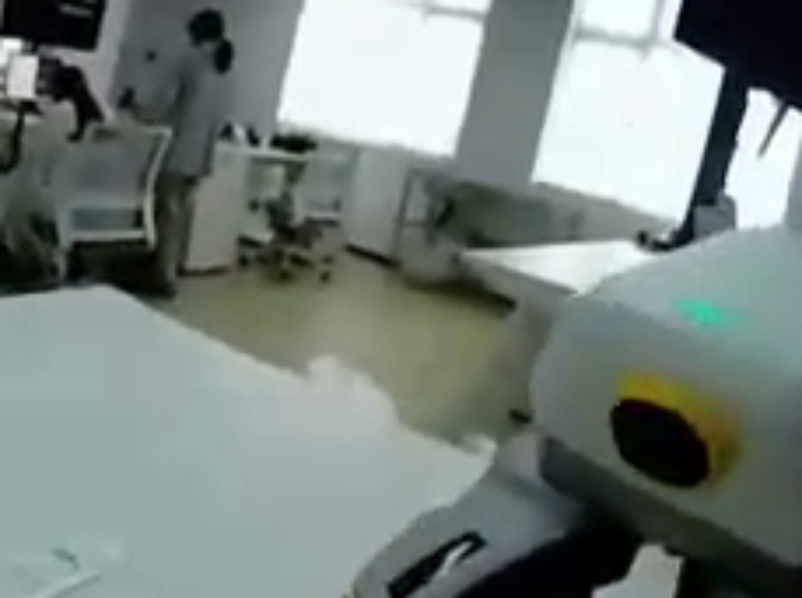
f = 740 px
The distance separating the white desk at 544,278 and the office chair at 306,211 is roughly 283.4 cm.
